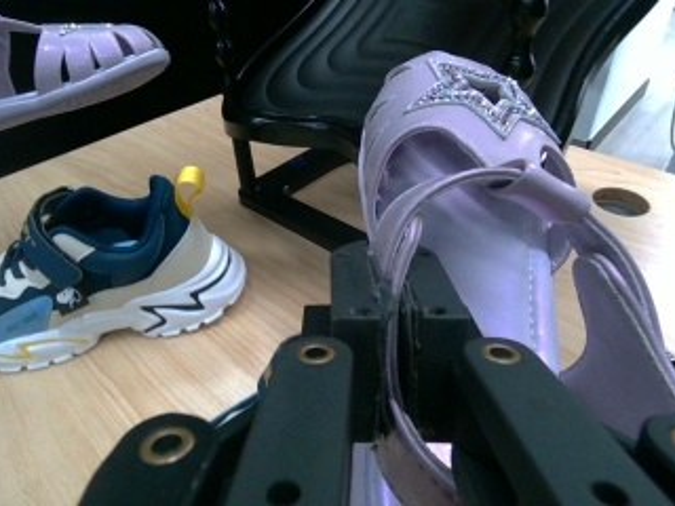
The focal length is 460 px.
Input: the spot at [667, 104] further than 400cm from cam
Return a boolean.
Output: False
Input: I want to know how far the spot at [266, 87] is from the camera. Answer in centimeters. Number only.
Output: 40.3
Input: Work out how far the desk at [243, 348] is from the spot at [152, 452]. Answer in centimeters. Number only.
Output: 27.5
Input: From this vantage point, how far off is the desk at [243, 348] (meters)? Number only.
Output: 0.323
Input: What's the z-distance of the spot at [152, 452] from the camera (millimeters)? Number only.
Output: 55
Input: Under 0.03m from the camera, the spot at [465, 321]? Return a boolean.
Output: False
